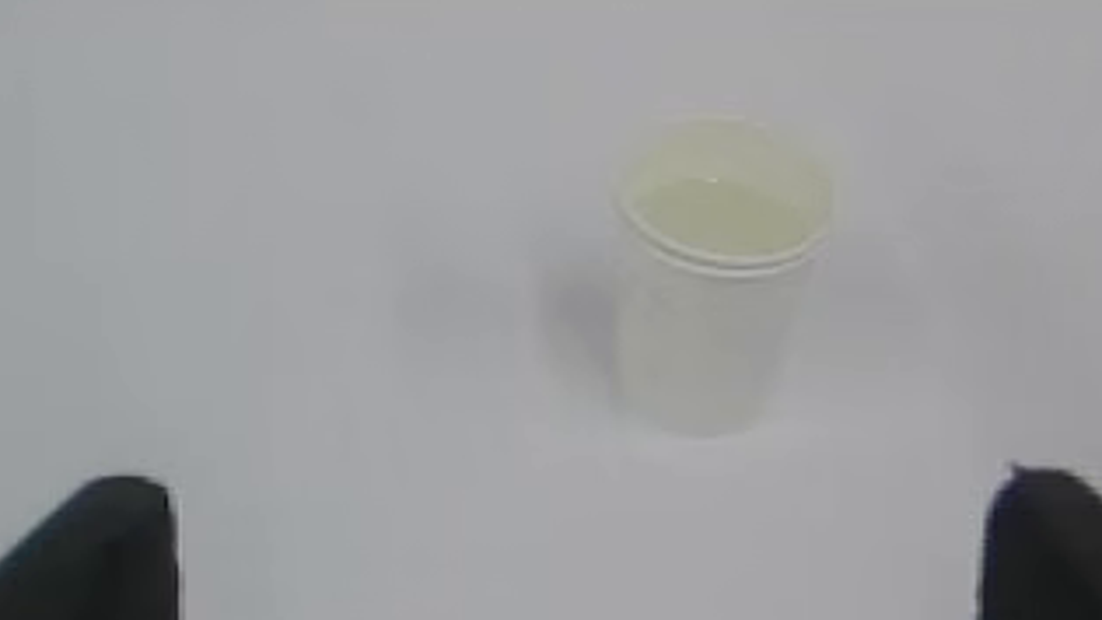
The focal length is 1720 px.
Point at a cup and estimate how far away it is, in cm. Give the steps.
Location: (725, 208)
Endpoints: (652, 423), (749, 123)
Apparent size = √((749 - 652)² + (423 - 123)²) = 315 px
Real size ≈ 10.1 cm
Distance = focal length · real size / apparent size = 1720 · 10.1 / 315 = 55.1 cm
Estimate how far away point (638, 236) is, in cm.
50.2
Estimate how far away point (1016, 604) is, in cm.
11.1
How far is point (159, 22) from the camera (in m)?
0.714
